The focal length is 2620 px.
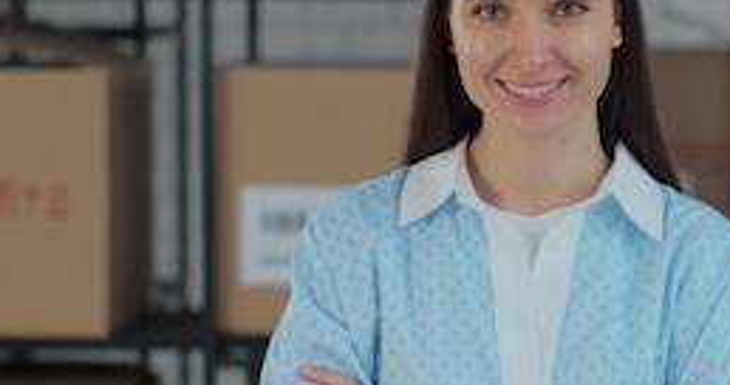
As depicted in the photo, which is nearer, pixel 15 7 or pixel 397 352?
pixel 397 352

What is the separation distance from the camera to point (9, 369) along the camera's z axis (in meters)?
4.08

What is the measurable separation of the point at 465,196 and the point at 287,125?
1.56 metres

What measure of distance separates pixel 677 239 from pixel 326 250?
0.31 metres

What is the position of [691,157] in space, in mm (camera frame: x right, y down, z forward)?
(522, -57, 4168)

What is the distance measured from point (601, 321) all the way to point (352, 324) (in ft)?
0.71

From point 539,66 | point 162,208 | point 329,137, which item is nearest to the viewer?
point 539,66

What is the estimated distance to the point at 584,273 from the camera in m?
2.23

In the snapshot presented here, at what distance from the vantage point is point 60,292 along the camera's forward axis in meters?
3.84

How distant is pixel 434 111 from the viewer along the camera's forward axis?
2.33m

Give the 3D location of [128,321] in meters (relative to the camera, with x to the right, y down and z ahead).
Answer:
(-0.36, 0.20, 4.01)

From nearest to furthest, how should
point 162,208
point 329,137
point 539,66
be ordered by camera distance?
point 539,66
point 329,137
point 162,208

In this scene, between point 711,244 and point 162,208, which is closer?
point 711,244

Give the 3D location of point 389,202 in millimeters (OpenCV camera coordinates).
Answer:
(21, 9, 2297)

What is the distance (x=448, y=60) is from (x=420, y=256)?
18cm

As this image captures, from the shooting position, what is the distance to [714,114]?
4.16m

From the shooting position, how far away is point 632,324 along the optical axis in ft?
7.30

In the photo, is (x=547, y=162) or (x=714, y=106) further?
(x=714, y=106)

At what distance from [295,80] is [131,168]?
32cm

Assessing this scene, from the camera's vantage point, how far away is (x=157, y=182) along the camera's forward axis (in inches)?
217

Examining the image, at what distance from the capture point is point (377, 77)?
3.78 metres

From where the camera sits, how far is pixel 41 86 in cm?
381

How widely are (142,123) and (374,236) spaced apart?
178 cm
